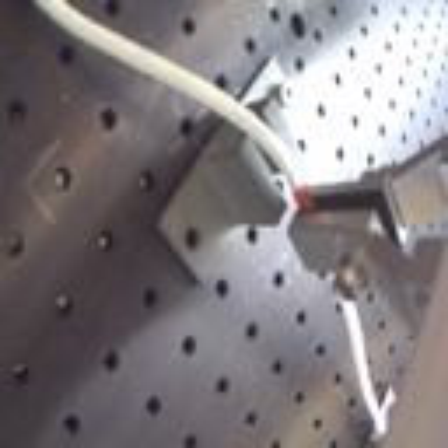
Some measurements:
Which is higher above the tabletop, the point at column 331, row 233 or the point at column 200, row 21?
the point at column 331, row 233
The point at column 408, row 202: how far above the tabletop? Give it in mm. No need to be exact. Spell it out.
eighty millimetres
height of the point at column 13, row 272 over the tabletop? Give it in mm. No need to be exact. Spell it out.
zero millimetres
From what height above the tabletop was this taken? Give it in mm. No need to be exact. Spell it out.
one hundred thirty-four millimetres
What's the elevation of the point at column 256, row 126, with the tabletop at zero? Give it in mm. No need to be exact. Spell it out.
thirty-seven millimetres
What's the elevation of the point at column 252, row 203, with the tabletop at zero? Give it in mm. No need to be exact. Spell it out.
twenty-one millimetres
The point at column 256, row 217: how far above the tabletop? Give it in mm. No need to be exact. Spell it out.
nineteen millimetres
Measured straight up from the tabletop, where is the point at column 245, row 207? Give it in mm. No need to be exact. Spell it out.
sixteen millimetres
